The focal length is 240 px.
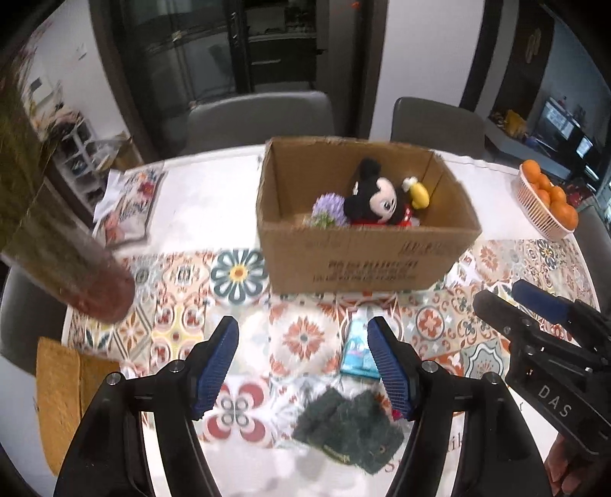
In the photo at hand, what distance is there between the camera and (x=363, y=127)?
126.3 centimetres

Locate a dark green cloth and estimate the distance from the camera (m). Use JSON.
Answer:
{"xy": [348, 424], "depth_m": 0.210}

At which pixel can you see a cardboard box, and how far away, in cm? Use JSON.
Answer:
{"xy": [363, 264], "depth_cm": 24.4}

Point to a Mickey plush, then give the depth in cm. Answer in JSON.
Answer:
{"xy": [378, 199], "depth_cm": 28.3}

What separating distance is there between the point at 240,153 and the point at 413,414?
0.569 meters

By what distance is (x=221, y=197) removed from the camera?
0.427 metres

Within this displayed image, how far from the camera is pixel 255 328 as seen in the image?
0.303m

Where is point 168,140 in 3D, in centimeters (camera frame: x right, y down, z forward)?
(-96.3, -85.5, 132.8)

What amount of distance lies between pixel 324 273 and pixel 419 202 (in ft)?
0.585

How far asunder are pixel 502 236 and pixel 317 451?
53.9 centimetres

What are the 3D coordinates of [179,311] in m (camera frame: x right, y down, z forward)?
(-0.185, 0.078, 0.313)

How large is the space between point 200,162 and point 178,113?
3.735 feet

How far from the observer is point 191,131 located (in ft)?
1.558

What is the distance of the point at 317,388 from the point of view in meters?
0.263

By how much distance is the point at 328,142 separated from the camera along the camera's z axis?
10.57 inches

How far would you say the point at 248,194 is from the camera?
429mm

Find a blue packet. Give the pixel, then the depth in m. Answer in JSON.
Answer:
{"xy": [357, 352], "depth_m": 0.259}

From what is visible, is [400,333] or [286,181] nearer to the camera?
[400,333]

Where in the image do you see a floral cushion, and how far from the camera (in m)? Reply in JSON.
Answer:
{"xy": [126, 207], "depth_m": 0.356}

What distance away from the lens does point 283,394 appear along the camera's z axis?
0.259 metres

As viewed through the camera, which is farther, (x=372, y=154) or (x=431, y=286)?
(x=431, y=286)

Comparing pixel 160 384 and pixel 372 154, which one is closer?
pixel 160 384
